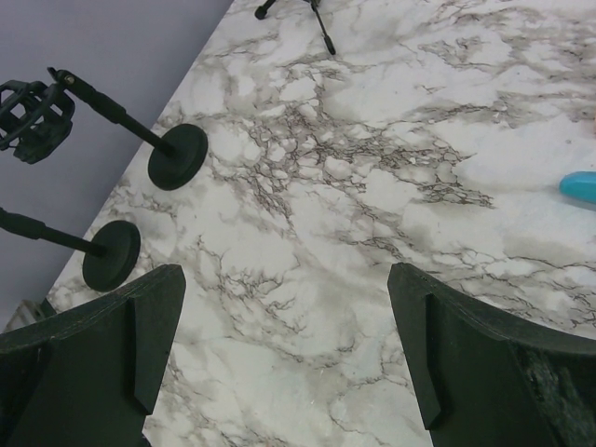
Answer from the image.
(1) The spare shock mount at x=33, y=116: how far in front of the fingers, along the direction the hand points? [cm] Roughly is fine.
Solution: 24
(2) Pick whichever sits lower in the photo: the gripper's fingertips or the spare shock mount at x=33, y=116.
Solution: the gripper's fingertips
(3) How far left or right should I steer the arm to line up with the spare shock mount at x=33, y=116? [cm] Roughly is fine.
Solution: left: 26
